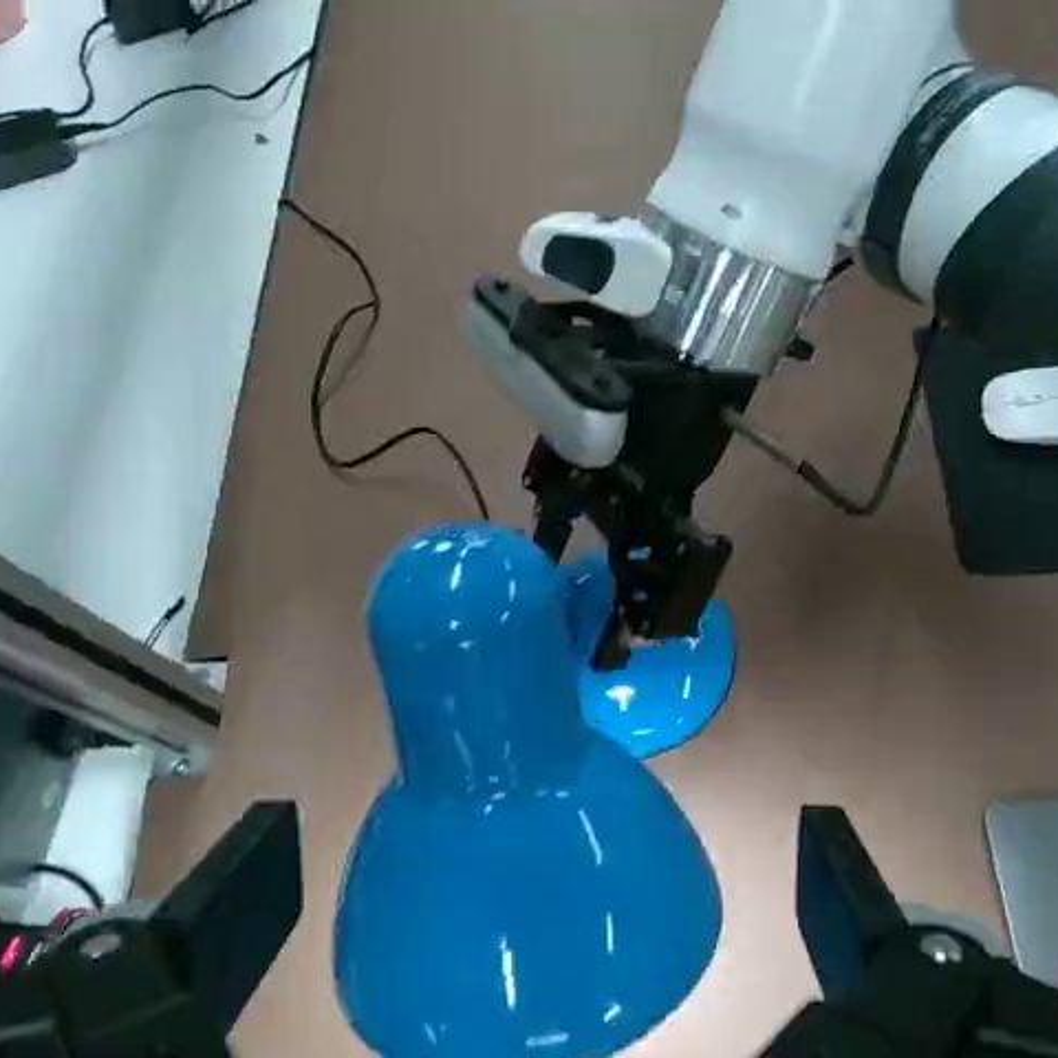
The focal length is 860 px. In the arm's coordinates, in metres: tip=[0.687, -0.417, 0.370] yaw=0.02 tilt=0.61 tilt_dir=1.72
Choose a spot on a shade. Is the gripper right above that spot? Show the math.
Shade: at (532, 884)
Where the gripper would land: (595, 864)
Offset right in the picture ≈ -0.015 m
Offset up in the picture ≈ -0.005 m
Picture right, in the arm's axes = (cos(yaw), sin(yaw)) = (cos(0.02), sin(0.02)) = (1.000, 0.020)
Picture up, in the arm's axes = (-sin(yaw), cos(yaw)) = (-0.020, 1.000)
Move = offset right × picture right + offset up × picture up = -0.015 × (1.000, 0.020) + (-0.005) × (-0.020, 1.000) = (-0.015, -0.005) m
Goal = tip + move = (0.687, -0.417) + (-0.015, -0.005) = (0.672, -0.422) m
Length of the move = √((-0.015)² + (-0.005)²) = 0.016 m
Lined up (within 0.02 m)? 0.016 < 0.02, so yes
